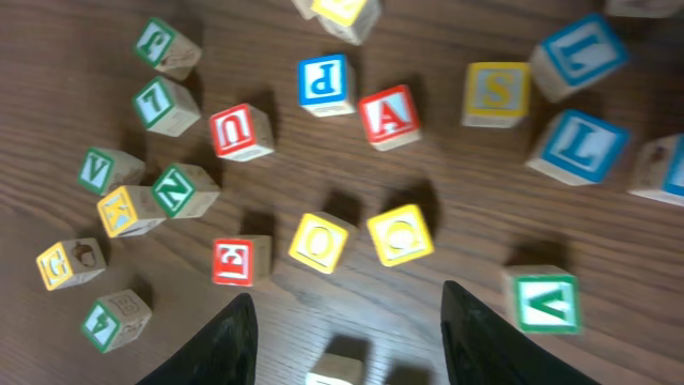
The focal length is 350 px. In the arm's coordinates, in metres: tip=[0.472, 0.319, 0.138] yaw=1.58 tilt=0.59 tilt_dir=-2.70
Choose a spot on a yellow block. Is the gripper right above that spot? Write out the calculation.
Yellow block: at (398, 228)
Where the gripper would land: (396, 264)
Offset right in the picture ≈ 0.005 m
Offset up in the picture ≈ 0.025 m
Picture right, in the arm's axes = (cos(yaw), sin(yaw)) = (cos(1.58), sin(1.58)) = (-0.009, 1.000)
Picture up, in the arm's axes = (-sin(yaw), cos(yaw)) = (-1.000, -0.009)
Move = offset right · picture right + offset up · picture up = 0.005 · (-0.009, 1.000) + 0.025 · (-1.000, -0.009) = (-0.025, 0.005) m
Goal = tip + move = (0.472, 0.319) + (-0.025, 0.005) = (0.447, 0.324) m
Distance to move = √((-0.025)² + 0.005²) = 0.025 m
Lined up (within 0.02 m)? 0.025 ≥ 0.02, so no
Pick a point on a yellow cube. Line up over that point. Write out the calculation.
Yellow cube: at (497, 89)
Where the gripper would land: (396, 264)
Offset right in the picture ≈ 0.061 m
Offset up in the picture ≈ 0.100 m
Picture right, in the arm's axes = (cos(yaw), sin(yaw)) = (cos(1.58), sin(1.58)) = (-0.009, 1.000)
Picture up, in the arm's axes = (-sin(yaw), cos(yaw)) = (-1.000, -0.009)
Move = offset right · picture right + offset up · picture up = 0.061 · (-0.009, 1.000) + 0.100 · (-1.000, -0.009) = (-0.101, 0.060) m
Goal = tip + move = (0.472, 0.319) + (-0.101, 0.060) = (0.371, 0.379) m
Distance to move = √((-0.101)² + 0.060²) = 0.117 m
Lined up already (within 0.02 m)? 0.117 ≥ 0.02, so no
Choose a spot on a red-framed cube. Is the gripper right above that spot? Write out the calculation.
Red-framed cube: at (388, 107)
Where the gripper would land: (396, 264)
Offset right in the picture ≈ 0.001 m
Offset up in the picture ≈ 0.096 m
Picture right, in the arm's axes = (cos(yaw), sin(yaw)) = (cos(1.58), sin(1.58)) = (-0.009, 1.000)
Picture up, in the arm's axes = (-sin(yaw), cos(yaw)) = (-1.000, -0.009)
Move = offset right · picture right + offset up · picture up = 0.001 · (-0.009, 1.000) + 0.096 · (-1.000, -0.009) = (-0.096, 0.000) m
Goal = tip + move = (0.472, 0.319) + (-0.096, 0.000) = (0.376, 0.319) m
Distance to move = √((-0.096)² + 0.000²) = 0.096 m
Lined up (within 0.02 m)? 0.096 ≥ 0.02, so no
